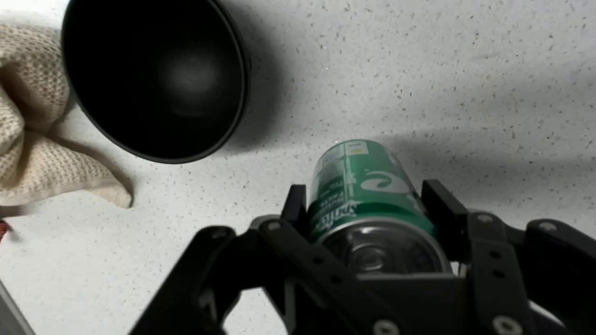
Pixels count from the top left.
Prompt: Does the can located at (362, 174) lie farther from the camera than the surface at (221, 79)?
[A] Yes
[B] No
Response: B

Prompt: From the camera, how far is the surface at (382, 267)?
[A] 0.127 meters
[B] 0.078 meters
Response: A

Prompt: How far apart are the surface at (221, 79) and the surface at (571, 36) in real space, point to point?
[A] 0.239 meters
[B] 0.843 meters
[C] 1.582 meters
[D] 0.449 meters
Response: A

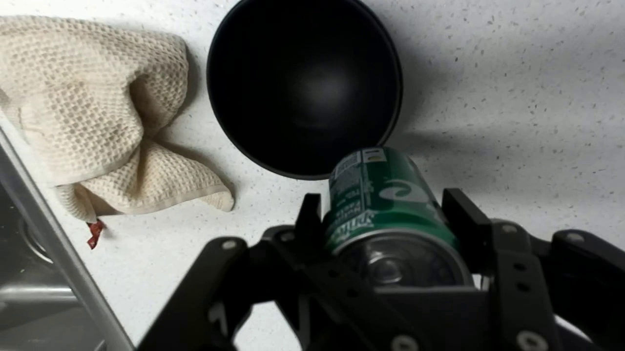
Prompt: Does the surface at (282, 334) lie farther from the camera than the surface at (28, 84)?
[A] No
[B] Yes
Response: B

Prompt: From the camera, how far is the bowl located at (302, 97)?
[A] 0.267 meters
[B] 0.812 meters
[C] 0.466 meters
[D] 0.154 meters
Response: A

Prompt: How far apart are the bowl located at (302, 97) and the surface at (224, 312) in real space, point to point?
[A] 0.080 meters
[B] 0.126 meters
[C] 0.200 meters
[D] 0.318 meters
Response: C

